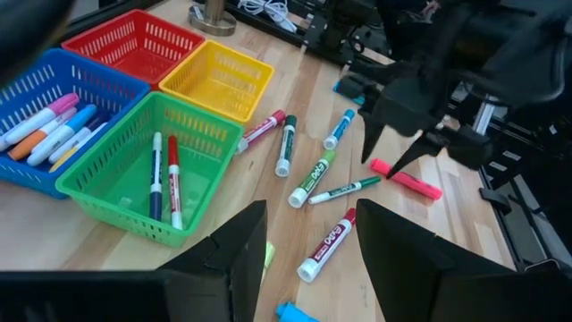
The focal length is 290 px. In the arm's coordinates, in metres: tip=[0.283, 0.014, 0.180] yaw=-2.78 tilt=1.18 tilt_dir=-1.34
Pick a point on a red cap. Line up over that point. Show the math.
Red cap: at (173, 148)
Spot straight below the gripper: below the image
Error right in the image ≈ -0.100 m
Error up in the image ≈ 0.192 m
Image right, in the arm's axes = (cos(yaw), sin(yaw)) = (cos(-2.78), sin(-2.78)) = (-0.935, -0.354)
Image up, in the arm's axes = (-sin(yaw), cos(yaw)) = (0.354, -0.935)
Move = error right × image right + error up × image up = -0.100 × (-0.935, -0.354) + 0.192 × (0.354, -0.935) = (0.161, -0.144) m
Target = tip + move = (0.283, 0.014) + (0.161, -0.144) = (0.444, -0.130) m
Distance to move = √(0.161² + (-0.144)²) = 0.216 m
Already lined up (within 0.02 m)? 0.216 ≥ 0.02, so no
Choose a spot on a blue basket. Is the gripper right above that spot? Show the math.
Blue basket: at (63, 74)
Spot straight below the gripper: below the image
Error right in the image ≈ -0.238 m
Error up in the image ≈ 0.242 m
Image right, in the arm's axes = (cos(yaw), sin(yaw)) = (cos(-2.78), sin(-2.78)) = (-0.935, -0.354)
Image up, in the arm's axes = (-sin(yaw), cos(yaw)) = (0.354, -0.935)
Move = error right × image right + error up × image up = -0.238 × (-0.935, -0.354) + 0.242 × (0.354, -0.935) = (0.308, -0.142) m
Target = tip + move = (0.283, 0.014) + (0.308, -0.142) = (0.591, -0.128) m
Distance to move = √(0.308² + (-0.142)²) = 0.339 m
Lined up (within 0.02 m)? 0.339 ≥ 0.02, so no
